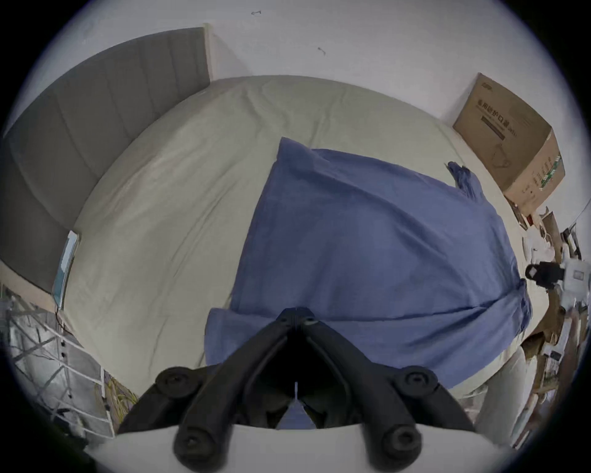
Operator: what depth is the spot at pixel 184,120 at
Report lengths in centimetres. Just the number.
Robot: 35
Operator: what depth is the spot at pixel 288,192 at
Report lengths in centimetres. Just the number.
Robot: 23
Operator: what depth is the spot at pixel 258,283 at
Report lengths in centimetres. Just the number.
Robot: 17
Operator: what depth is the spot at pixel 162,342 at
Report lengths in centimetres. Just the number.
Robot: 13
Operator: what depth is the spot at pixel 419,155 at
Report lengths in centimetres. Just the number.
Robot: 34
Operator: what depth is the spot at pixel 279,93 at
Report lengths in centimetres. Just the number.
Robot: 45
